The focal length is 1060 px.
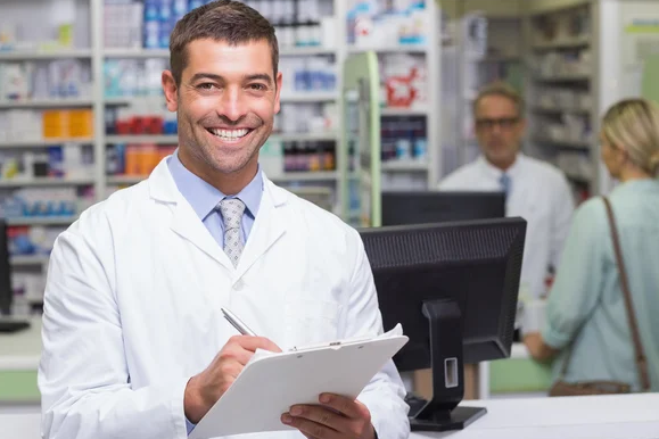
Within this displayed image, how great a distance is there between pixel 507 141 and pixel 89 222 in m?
3.56

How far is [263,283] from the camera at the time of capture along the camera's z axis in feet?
6.27

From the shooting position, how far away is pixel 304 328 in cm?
191

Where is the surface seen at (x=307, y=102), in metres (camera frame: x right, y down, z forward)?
(-0.16, -0.85, 7.73)

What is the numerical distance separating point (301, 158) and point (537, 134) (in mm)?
2985

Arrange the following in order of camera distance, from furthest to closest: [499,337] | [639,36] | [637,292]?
1. [639,36]
2. [637,292]
3. [499,337]

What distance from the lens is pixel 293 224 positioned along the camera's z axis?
2010 millimetres

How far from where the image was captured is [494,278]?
244 cm

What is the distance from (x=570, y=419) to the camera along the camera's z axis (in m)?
2.36

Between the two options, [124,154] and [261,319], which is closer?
[261,319]

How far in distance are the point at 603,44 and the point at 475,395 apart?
14.0 feet

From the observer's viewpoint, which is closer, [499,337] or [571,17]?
[499,337]

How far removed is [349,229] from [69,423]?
2.15ft

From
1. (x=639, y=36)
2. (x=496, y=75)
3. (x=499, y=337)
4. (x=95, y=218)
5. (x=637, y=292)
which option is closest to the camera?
(x=95, y=218)

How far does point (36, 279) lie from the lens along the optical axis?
7.55 m

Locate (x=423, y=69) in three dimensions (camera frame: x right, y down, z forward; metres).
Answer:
(0.67, -1.06, 7.46)

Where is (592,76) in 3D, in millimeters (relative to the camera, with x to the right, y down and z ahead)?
(1870, -1016, 7518)

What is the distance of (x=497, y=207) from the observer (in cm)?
394

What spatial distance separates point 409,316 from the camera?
2383mm

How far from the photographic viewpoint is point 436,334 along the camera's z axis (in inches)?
92.6

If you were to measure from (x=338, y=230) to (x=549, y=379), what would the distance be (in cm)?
197

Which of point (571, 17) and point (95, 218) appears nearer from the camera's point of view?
point (95, 218)

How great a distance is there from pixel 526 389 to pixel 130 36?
458 cm
